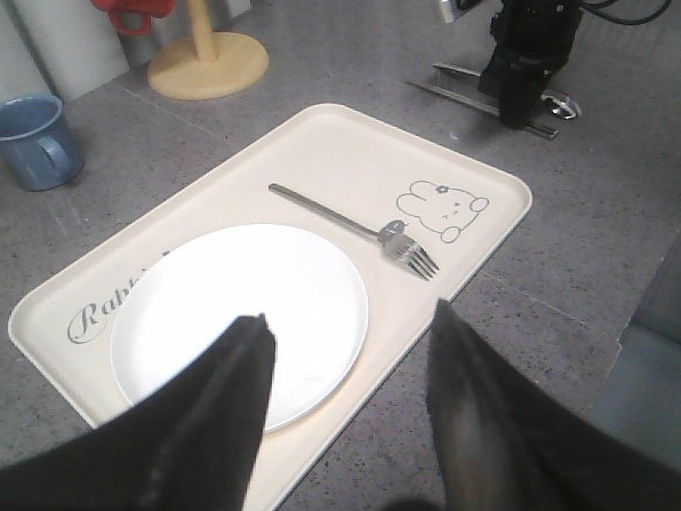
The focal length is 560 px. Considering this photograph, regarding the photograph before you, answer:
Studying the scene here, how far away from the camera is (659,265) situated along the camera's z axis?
0.439 meters

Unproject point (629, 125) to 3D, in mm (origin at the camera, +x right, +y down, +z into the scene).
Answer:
(293, -132, 561)

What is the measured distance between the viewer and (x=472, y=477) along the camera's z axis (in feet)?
0.303

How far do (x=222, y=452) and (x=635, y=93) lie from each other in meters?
0.643

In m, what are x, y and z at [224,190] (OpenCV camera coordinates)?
(-0.110, -0.062, 0.533)

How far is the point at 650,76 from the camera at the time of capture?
618mm

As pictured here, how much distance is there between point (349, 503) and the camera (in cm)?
33.9

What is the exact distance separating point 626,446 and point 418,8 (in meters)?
0.798

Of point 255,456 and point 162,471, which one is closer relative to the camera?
point 162,471

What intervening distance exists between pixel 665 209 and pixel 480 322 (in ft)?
0.679

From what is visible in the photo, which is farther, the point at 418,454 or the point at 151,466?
the point at 418,454

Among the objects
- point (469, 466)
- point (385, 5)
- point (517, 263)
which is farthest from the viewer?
point (385, 5)

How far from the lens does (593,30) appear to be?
27.43 inches

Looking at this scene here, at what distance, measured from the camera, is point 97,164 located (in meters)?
0.580

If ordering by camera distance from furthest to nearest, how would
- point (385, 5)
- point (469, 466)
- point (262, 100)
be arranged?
point (385, 5) → point (262, 100) → point (469, 466)

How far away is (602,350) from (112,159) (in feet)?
1.604

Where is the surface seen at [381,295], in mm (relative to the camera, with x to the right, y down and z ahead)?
(32, 31, 436)

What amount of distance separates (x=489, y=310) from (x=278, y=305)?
160 millimetres

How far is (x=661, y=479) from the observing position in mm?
66

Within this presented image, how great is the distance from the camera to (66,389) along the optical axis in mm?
393

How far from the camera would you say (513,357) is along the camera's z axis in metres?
0.394

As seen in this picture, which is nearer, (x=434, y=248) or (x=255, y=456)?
(x=255, y=456)

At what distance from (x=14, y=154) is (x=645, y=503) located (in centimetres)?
57.5
